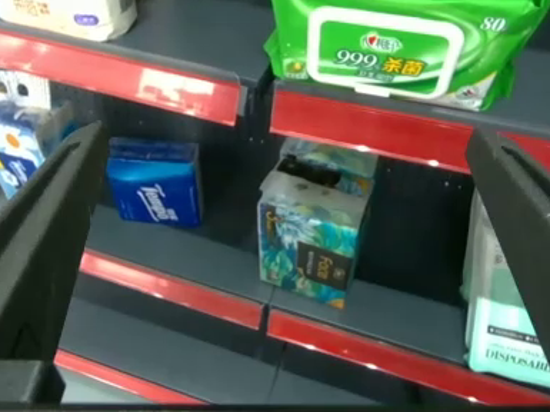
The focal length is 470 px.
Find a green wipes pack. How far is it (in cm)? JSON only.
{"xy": [400, 27], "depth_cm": 34.7}
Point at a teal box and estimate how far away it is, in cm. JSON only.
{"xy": [310, 216], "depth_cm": 57.9}
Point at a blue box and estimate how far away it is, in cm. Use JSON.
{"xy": [152, 168], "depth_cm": 72.3}
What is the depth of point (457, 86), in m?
0.38
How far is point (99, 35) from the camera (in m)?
0.46
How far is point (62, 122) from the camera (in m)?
0.74
